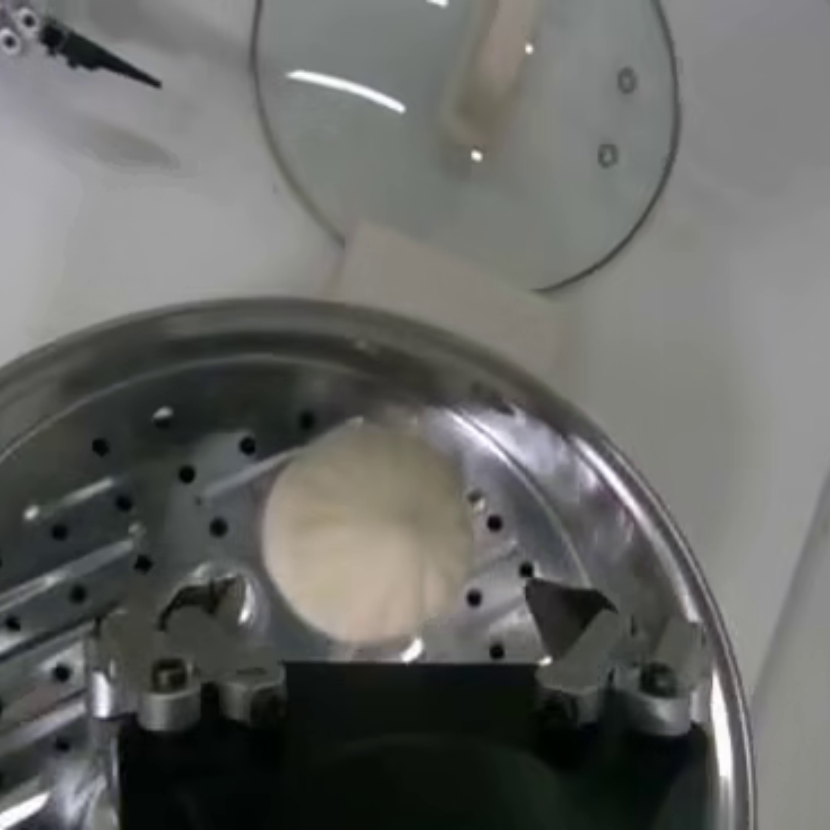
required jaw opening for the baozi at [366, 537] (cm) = 7.4
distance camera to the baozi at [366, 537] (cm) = 24.5
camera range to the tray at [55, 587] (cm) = 26.4
